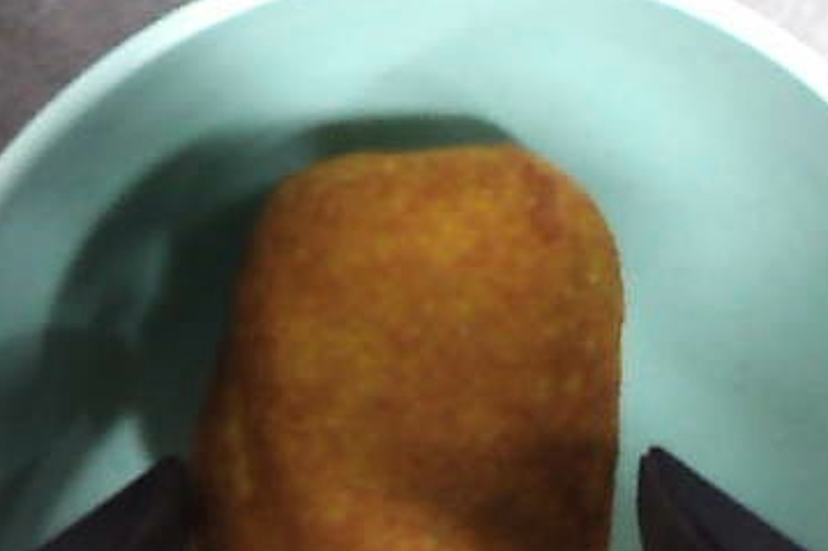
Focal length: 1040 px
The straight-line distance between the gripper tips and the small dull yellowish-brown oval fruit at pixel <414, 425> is 1.3 centimeters.
